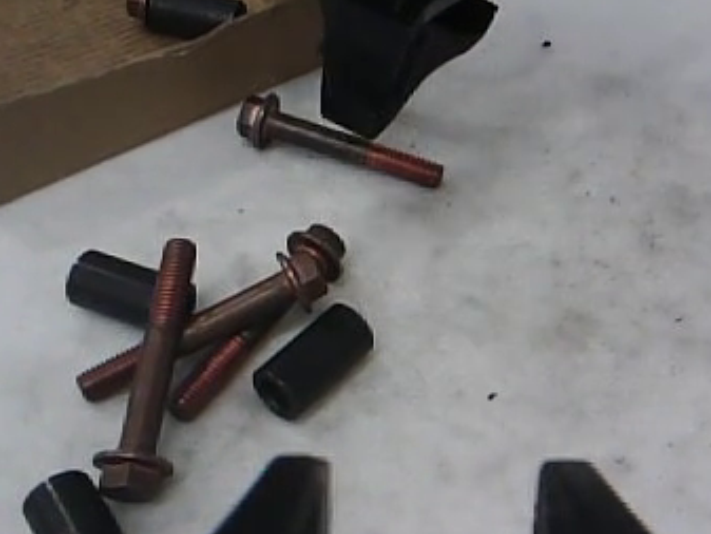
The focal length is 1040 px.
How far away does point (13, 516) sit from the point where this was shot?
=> 10.7 in
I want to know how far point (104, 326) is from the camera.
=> 12.4 in
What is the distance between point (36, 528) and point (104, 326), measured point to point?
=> 2.9 in
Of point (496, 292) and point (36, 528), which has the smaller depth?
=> point (36, 528)
